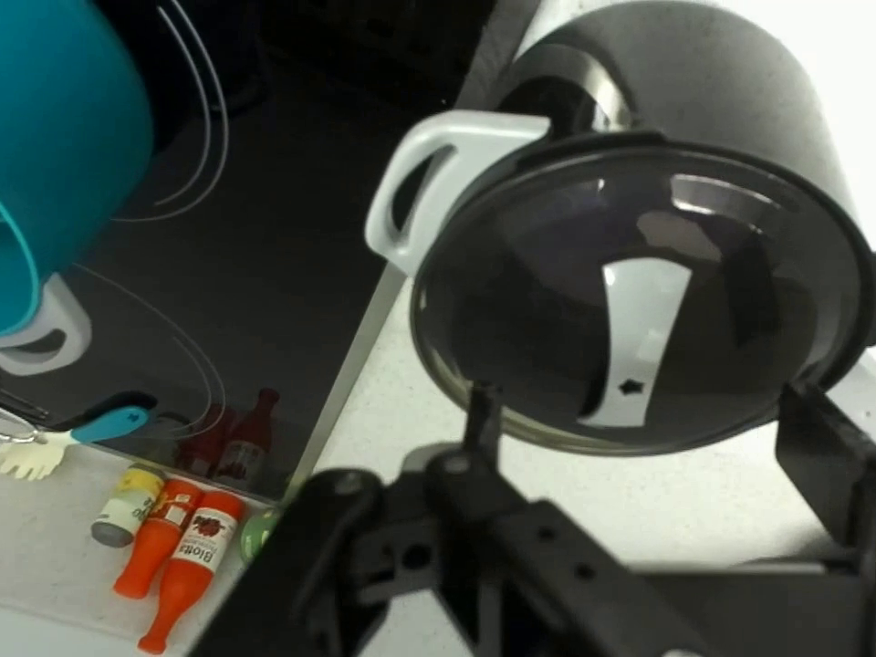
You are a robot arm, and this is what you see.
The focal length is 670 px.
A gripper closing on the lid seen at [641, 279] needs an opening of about 4 inches.
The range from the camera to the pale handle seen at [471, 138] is 6 inches.
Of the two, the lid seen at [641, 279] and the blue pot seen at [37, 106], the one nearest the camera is the lid.
